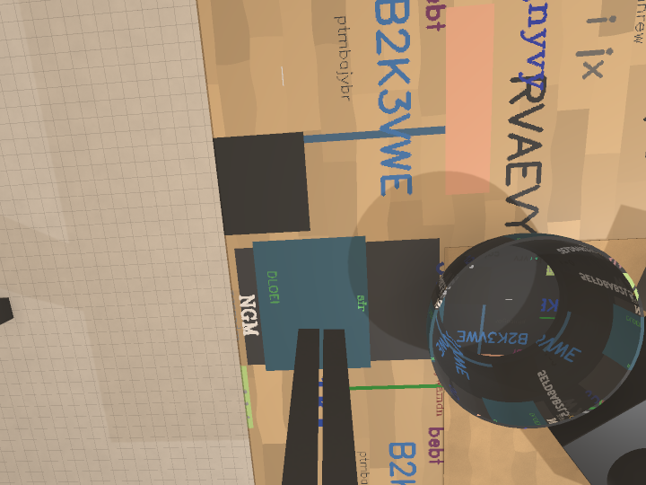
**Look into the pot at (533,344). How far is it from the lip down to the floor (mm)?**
62 millimeters.

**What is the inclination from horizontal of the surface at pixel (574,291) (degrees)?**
65°.

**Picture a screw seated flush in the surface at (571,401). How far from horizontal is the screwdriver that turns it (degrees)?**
7°.

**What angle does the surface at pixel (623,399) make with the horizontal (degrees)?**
90°.

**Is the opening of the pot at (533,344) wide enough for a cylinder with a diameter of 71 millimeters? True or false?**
True.

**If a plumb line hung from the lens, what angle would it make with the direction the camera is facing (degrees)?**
13°.

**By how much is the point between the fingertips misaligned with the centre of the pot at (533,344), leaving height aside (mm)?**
144 millimeters.

